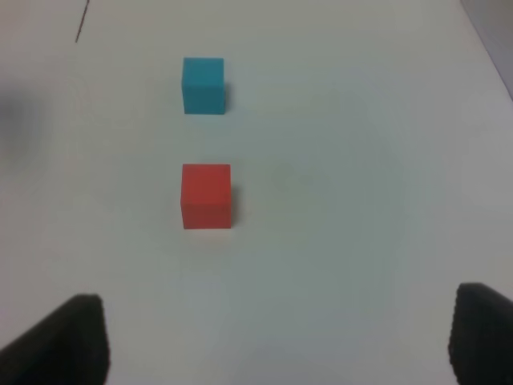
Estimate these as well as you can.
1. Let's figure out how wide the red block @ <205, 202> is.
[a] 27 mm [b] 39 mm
b
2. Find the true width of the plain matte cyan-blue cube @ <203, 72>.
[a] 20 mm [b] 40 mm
b
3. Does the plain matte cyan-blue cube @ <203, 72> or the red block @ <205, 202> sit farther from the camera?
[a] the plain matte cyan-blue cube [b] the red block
a
